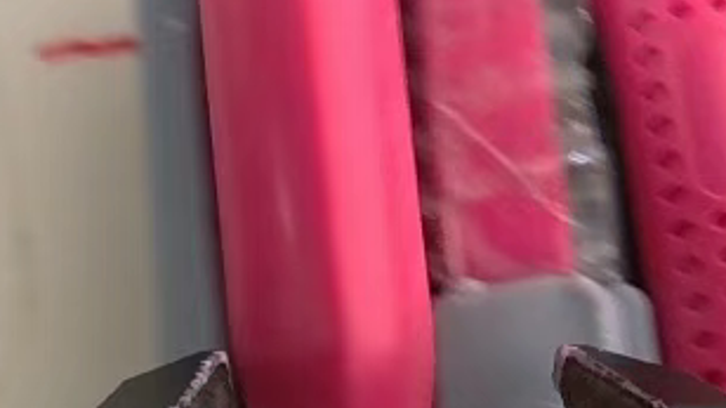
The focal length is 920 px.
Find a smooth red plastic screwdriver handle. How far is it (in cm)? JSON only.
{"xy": [317, 232], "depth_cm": 9.8}
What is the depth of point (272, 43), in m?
0.100
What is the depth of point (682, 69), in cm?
11.1
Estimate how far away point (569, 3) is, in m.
0.116
